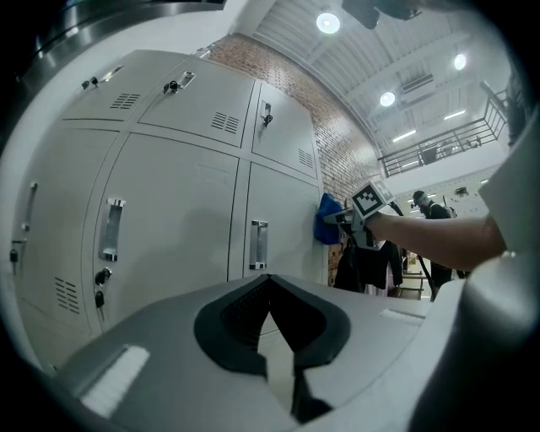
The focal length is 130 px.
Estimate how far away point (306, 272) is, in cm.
33.4
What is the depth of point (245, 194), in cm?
28.3
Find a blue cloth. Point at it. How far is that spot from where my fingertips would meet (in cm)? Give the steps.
Where the fingertips would meet: at (279, 272), depth ~ 11.0 cm
Blue cloth: at (325, 233), depth ~ 36.4 cm
Ahead = object depth - fingertip depth = 36.4 - 11.0 = 25.4 cm
Right of the fingertips ~ 15.7 cm
Down from the fingertips ~ 0.4 cm
Straight-line distance = sqrt(ahead**2 + right**2 + down**2) = sqrt(25.4**2 + 15.7**2 + 0.4**2) = 29.9 cm
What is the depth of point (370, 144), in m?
3.604
